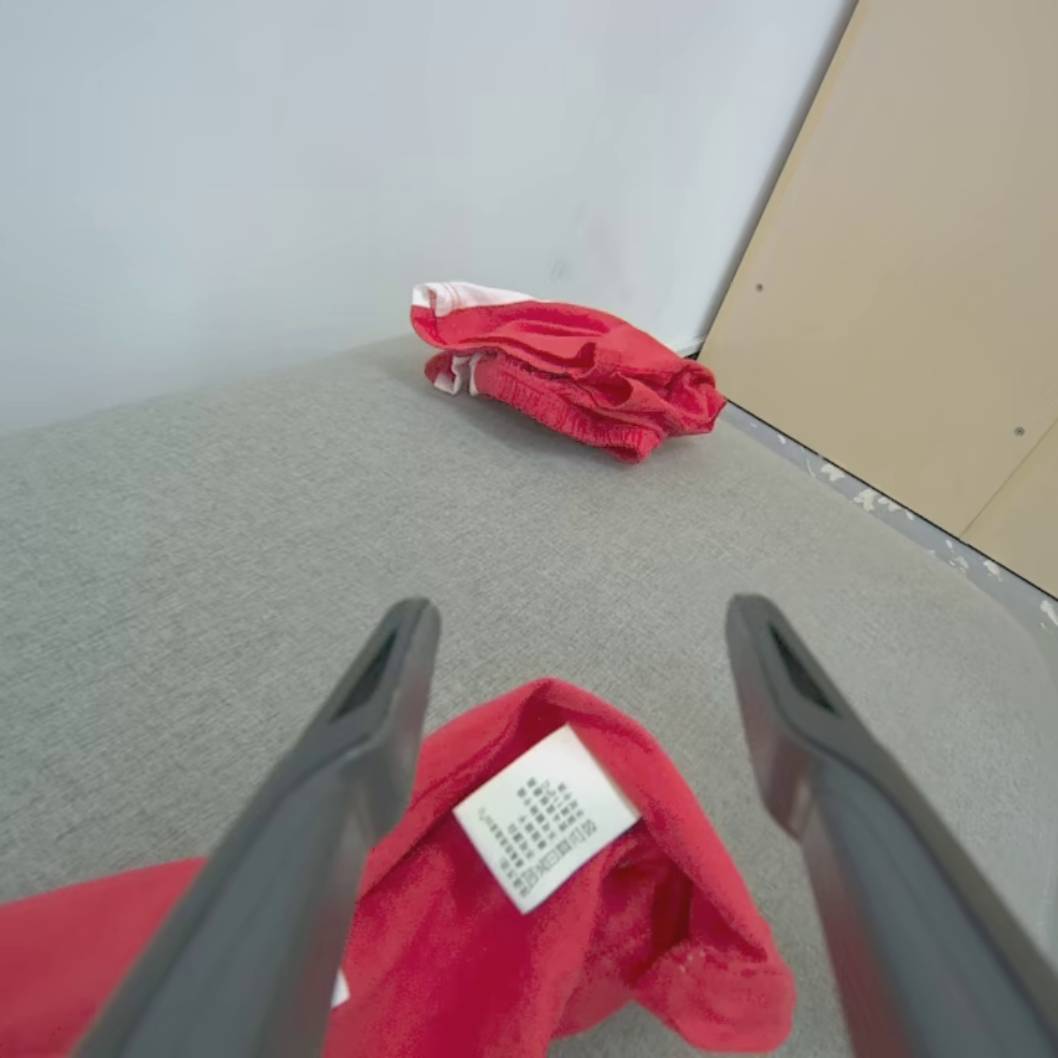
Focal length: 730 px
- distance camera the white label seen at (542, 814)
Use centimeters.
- Around 14.2 centimeters.
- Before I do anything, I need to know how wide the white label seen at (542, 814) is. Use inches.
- Maybe 1.1 inches.
